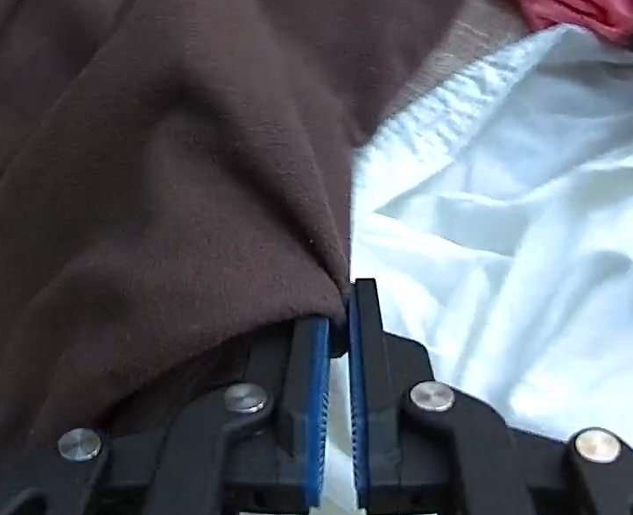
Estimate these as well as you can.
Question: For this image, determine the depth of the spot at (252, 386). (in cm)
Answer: 8.5

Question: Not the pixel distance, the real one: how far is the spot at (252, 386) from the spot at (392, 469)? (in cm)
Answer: 2.6

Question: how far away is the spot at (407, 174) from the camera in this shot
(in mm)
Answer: 182

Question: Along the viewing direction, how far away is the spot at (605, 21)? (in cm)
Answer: 18.2

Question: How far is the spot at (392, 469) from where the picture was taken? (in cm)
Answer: 7.2

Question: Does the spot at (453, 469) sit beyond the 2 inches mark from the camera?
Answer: Yes

